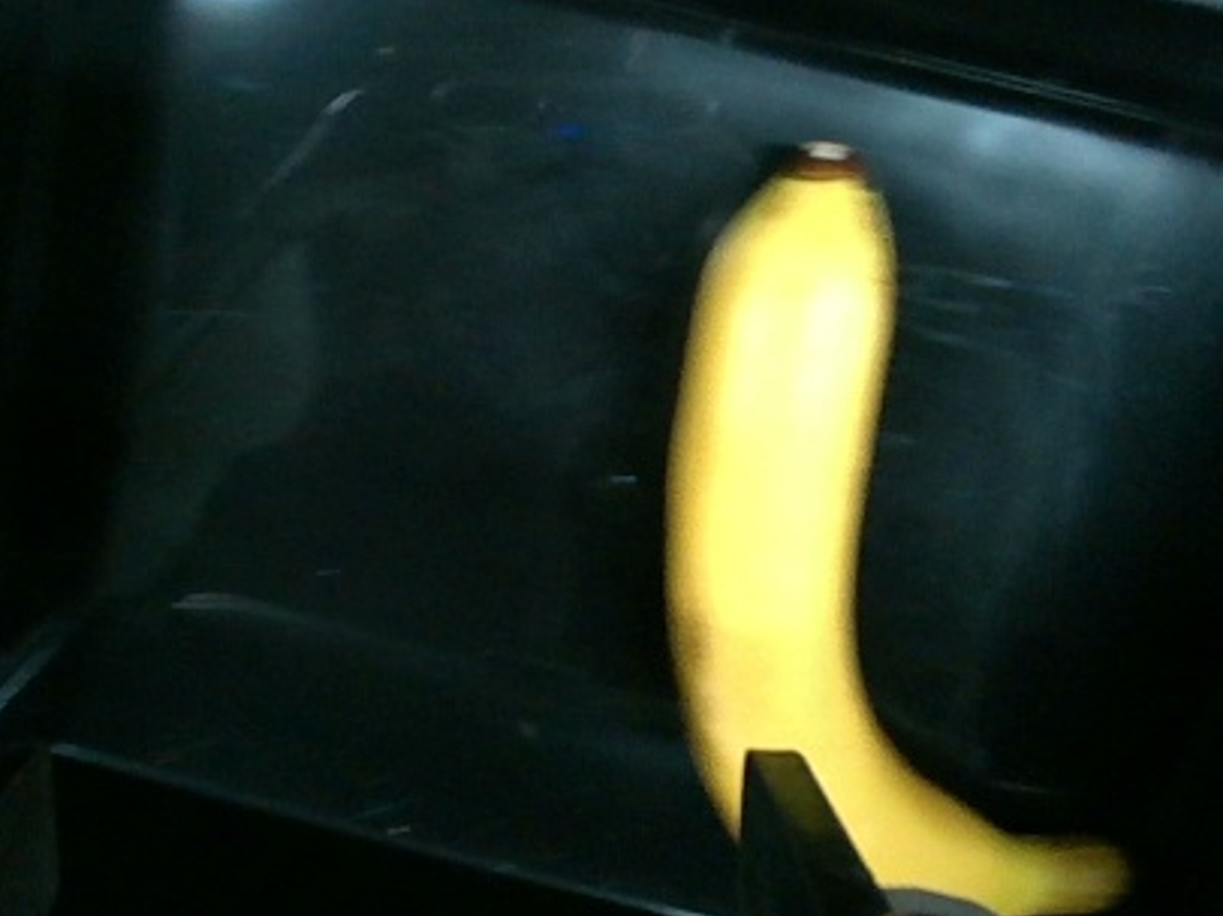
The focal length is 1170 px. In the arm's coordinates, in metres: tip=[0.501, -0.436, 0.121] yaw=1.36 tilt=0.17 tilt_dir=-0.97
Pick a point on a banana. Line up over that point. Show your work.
Banana: at (793, 450)
Going straight down, the gripper lands at: (488, 521)
Offset right in the picture ~ 0.065 m
Offset up in the picture ~ 0.031 m
Picture right, in the arm's axes = (cos(yaw), sin(yaw)) = (cos(1.36), sin(1.36)) = (0.209, 0.978)
Picture up, in the arm's axes = (-sin(yaw), cos(yaw)) = (-0.978, 0.209)
Move = offset right * picture right + offset up * picture up = 0.065 * (0.209, 0.978) + 0.031 * (-0.978, 0.209) = (-0.017, 0.070) m
Goal = tip + move = (0.501, -0.436) + (-0.017, 0.070) = (0.484, -0.366) m
Length of the move = sqrt((-0.017)**2 + 0.070**2) = 0.072 m
Lined up before the move (within 0.02 m)? 0.072 >= 0.02, so no
